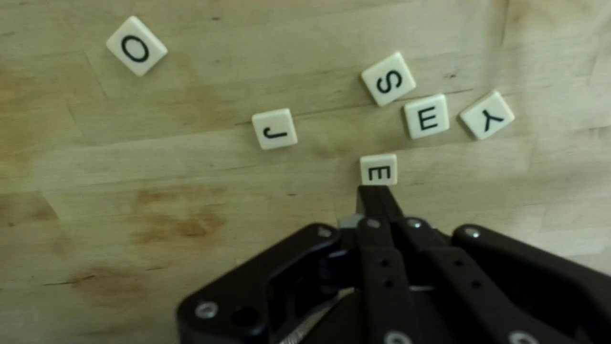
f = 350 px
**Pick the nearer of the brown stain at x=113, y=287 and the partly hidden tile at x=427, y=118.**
The partly hidden tile.

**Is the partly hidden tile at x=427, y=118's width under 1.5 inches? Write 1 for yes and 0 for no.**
1

